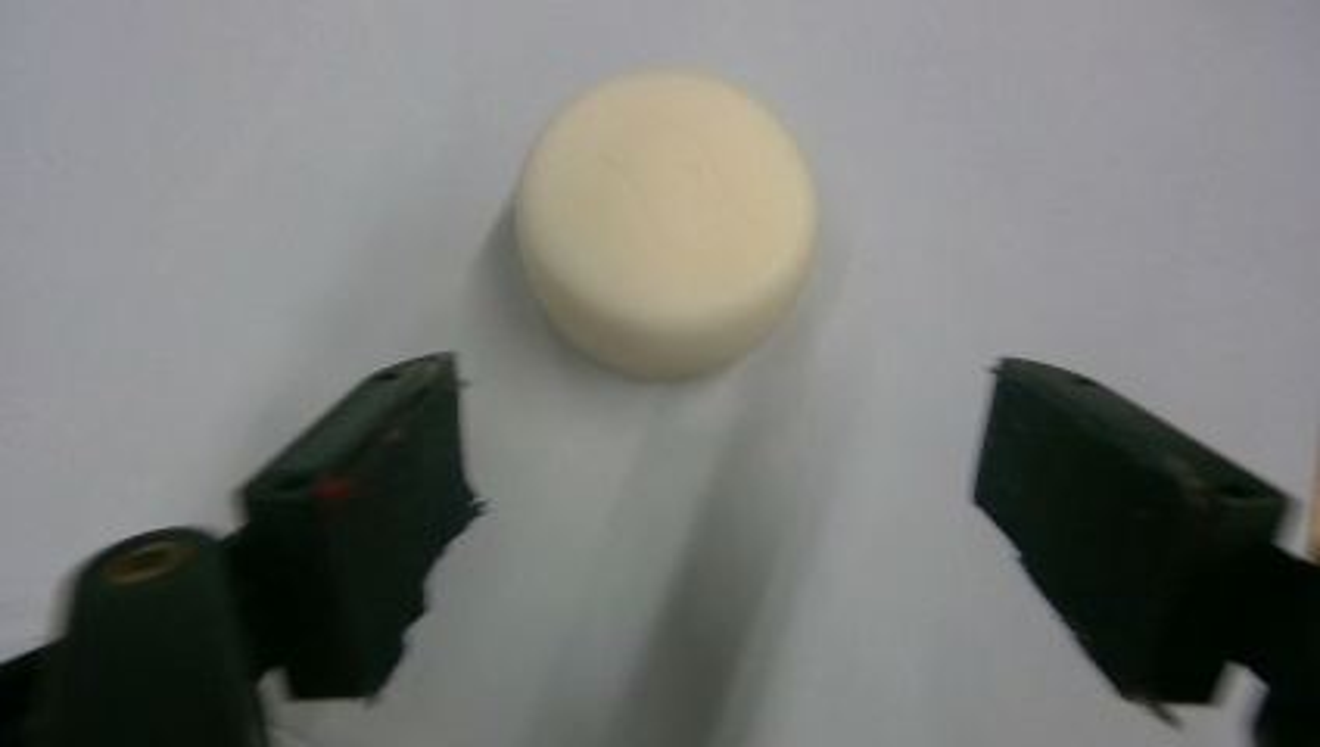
the soap bar width across: 6.3 cm
